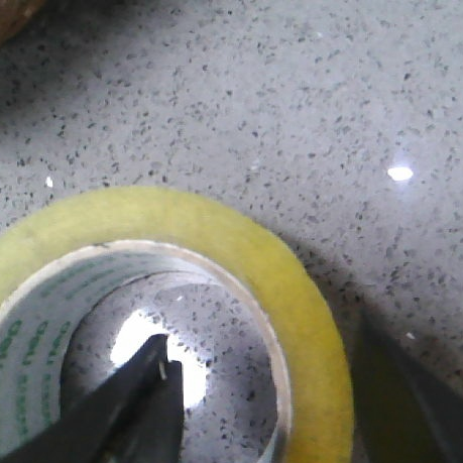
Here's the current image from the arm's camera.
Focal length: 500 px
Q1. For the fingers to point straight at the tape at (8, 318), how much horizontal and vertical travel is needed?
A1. left: 6.6cm and up: 0.5cm

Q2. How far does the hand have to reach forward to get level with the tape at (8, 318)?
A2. around 1.3cm

